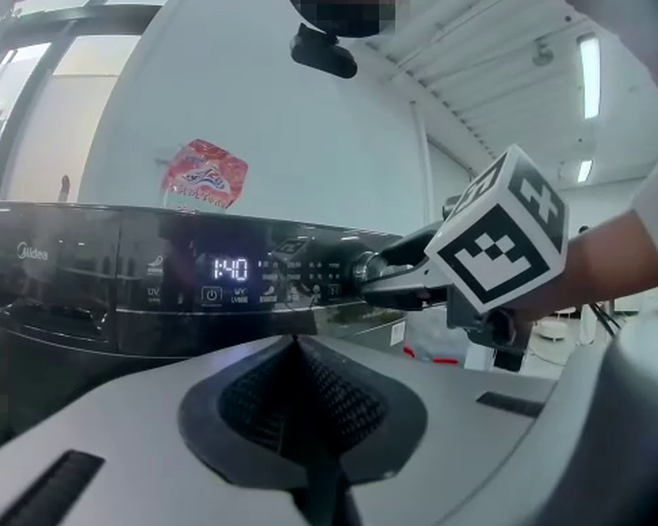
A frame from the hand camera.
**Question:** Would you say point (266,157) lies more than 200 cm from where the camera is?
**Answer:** Nope

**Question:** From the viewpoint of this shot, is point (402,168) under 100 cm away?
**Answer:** Nope

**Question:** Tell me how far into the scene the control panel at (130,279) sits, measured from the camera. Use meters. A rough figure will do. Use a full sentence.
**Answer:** Along the camera's viewing axis, the control panel at (130,279) is 0.13 m out.

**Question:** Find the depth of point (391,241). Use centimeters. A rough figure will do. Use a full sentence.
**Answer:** The estimated depth of point (391,241) from the camera is 33 cm.

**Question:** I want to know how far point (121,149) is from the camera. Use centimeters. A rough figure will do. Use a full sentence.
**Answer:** In this image, the depth of point (121,149) is roughly 55 cm.

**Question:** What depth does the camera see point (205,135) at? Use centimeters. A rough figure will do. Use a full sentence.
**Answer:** Point (205,135) appears at a camera distance of 78 cm.

